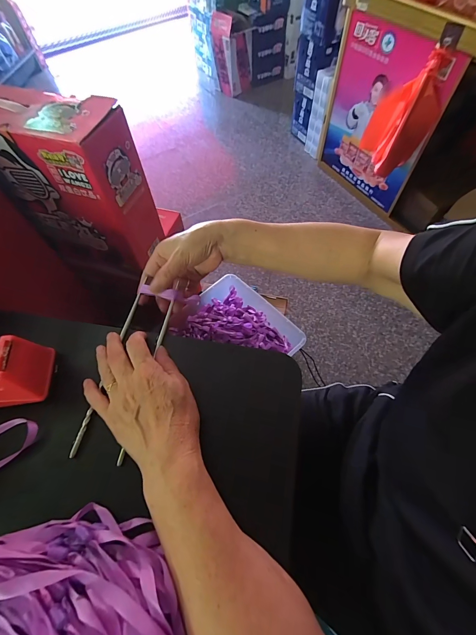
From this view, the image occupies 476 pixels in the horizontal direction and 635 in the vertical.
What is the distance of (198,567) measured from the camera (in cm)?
20.6

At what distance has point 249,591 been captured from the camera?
0.20 m

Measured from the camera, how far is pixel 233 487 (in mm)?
420

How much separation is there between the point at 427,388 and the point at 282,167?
1.89m

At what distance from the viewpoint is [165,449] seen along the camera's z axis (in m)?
0.25

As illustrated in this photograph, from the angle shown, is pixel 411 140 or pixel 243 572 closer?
pixel 243 572

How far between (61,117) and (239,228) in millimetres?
290

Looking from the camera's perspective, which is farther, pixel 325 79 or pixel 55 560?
pixel 325 79

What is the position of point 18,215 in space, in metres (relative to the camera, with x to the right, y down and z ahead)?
(-0.403, -0.188, 0.523)

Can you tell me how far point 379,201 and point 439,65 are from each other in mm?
589

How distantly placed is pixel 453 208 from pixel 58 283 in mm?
1484

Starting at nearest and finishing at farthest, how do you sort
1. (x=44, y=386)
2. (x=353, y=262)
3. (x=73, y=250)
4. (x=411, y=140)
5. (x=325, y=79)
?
(x=44, y=386) < (x=353, y=262) < (x=73, y=250) < (x=411, y=140) < (x=325, y=79)

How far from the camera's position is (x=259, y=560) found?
0.22m

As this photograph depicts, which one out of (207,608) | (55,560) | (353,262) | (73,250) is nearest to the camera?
(207,608)

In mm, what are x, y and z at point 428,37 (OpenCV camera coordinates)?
(681, -1001, 1019)

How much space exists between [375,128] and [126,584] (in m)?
1.59

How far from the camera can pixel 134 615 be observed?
0.20 metres

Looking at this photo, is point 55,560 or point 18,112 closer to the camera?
point 55,560

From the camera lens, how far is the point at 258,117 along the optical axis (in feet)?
7.14

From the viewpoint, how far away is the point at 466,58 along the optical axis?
94.3 cm

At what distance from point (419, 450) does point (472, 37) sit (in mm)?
1314

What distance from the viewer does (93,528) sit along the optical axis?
24.6 centimetres

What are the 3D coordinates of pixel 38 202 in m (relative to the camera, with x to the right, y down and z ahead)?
(-0.350, -0.201, 0.499)
